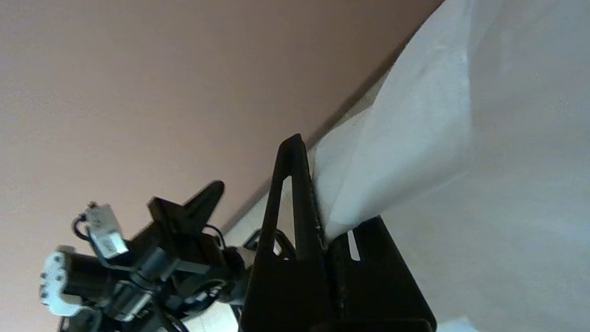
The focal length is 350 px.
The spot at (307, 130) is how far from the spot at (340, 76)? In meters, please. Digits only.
0.212
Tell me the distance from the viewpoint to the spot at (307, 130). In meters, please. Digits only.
1.232
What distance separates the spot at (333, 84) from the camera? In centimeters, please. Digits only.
115.7
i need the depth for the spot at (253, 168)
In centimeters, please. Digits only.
125.7
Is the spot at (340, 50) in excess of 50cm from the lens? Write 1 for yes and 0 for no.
1
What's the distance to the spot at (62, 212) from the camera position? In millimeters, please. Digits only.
777
